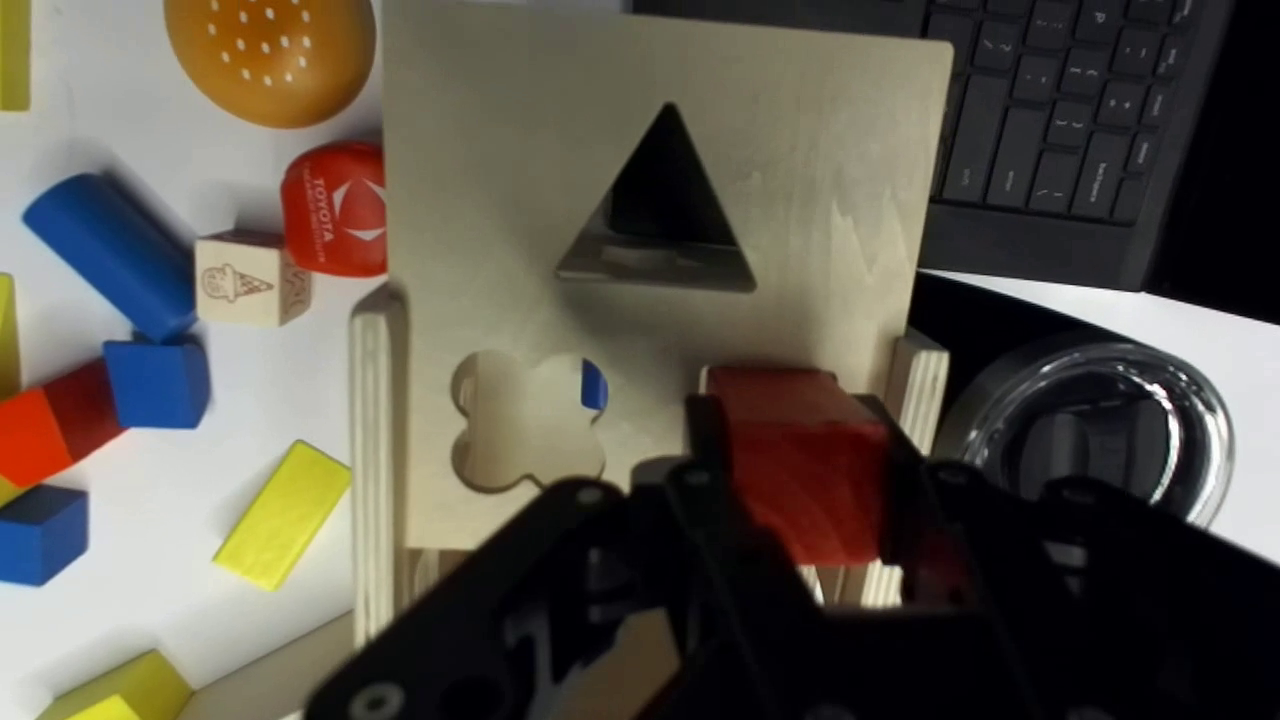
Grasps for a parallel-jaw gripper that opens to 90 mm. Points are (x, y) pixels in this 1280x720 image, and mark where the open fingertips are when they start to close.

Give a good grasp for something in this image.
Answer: [[228, 490], [337, 549]]

